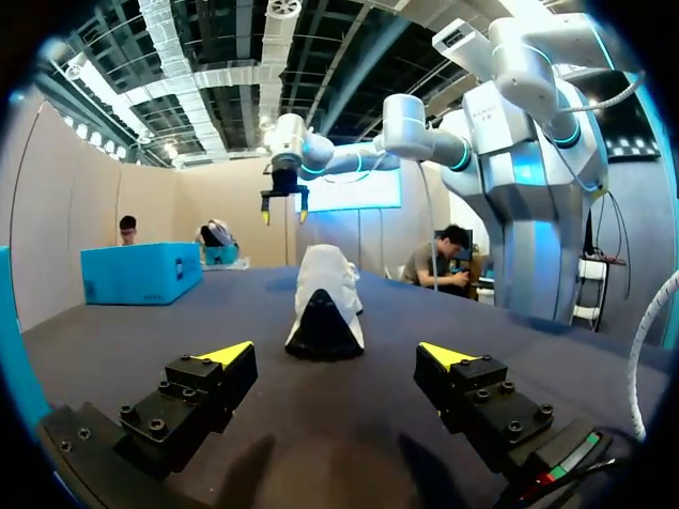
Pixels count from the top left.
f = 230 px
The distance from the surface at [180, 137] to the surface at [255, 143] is 2.27 m.
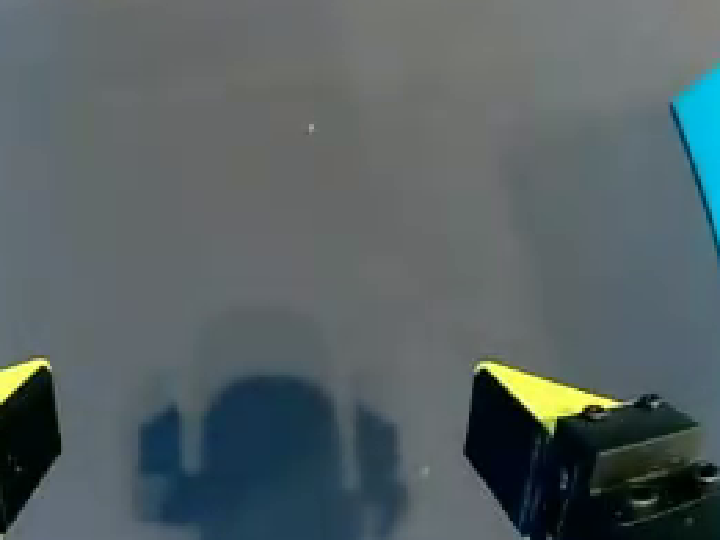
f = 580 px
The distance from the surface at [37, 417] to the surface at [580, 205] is 0.30 m.
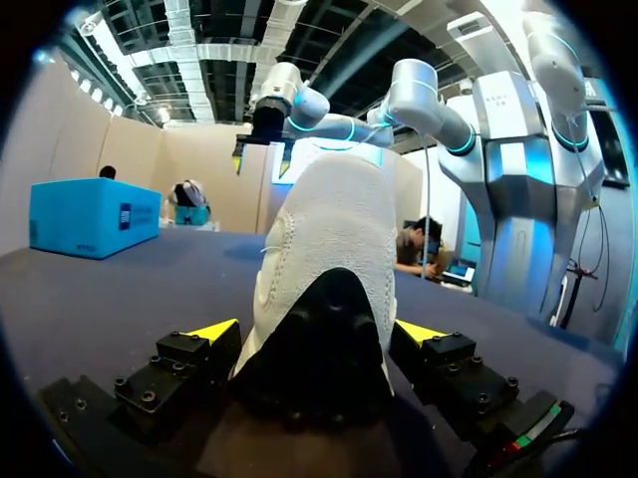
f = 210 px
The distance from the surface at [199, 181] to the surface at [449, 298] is 2.46 m.
